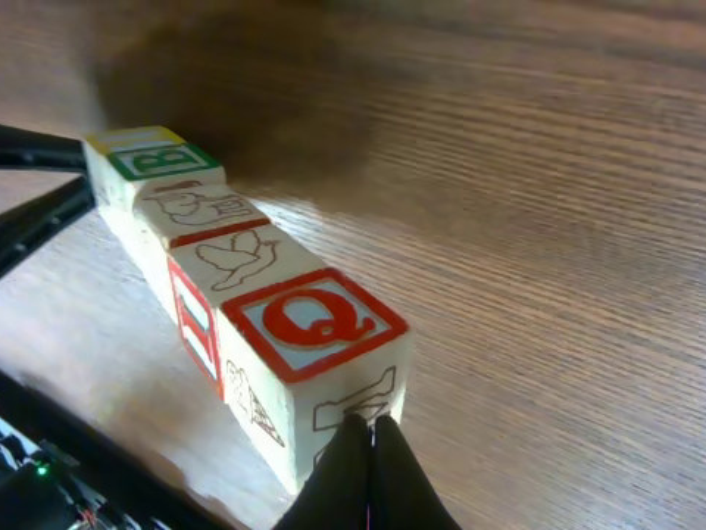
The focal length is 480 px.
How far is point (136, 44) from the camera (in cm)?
18.0
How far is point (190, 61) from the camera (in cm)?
16.9
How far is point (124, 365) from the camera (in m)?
0.299
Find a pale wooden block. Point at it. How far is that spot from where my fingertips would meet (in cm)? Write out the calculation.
Where the fingertips would meet: at (364, 439), depth ≈ 9.5 cm
Pale wooden block: at (190, 214), depth ≈ 13.3 cm
Ahead = object depth - fingertip depth = 13.3 - 9.5 = 3.8 cm
Right of the fingertips ≈ -4.9 cm
Down from the fingertips ≈ -4.9 cm
Total distance = √(ahead² + right² + down²) = √(3.8² + (-4.9)² + (-4.9)²) = 7.9 cm
